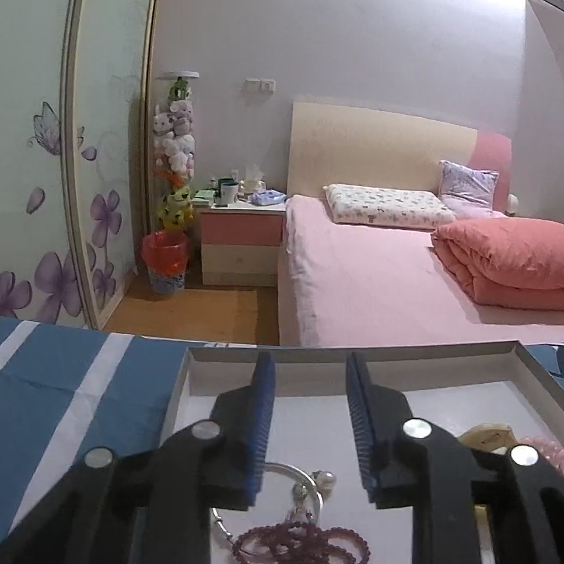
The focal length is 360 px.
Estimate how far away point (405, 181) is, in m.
2.034
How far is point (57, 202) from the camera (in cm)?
108.2
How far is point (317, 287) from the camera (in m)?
1.124
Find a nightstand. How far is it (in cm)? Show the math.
Pixel: (242, 235)
Opposite edges: (238, 285), (241, 200)
Apparent size = sqrt((241 - 238)**2 + (285 - 200)**2) = 85 px
Real size ~ 45.5 cm
Depth = focal length * real size / apparent size = 360 * 45.5 / 85 = 192.7 cm
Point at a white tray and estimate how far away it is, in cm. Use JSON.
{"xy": [459, 388], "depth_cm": 30.3}
